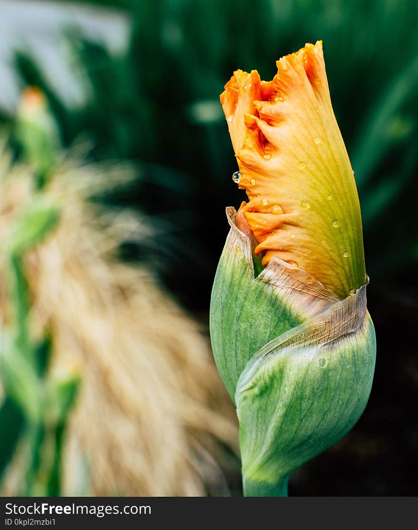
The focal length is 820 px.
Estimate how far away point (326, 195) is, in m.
0.162
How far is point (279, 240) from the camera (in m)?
0.167
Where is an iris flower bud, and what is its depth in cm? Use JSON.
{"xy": [289, 274], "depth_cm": 16.7}
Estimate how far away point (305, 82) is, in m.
0.161
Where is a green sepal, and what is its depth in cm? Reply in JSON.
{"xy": [306, 391], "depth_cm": 17.2}
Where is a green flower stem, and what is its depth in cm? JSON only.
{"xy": [265, 488], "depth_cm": 18.6}
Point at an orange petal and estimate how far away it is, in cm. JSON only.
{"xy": [297, 170], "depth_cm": 16.2}
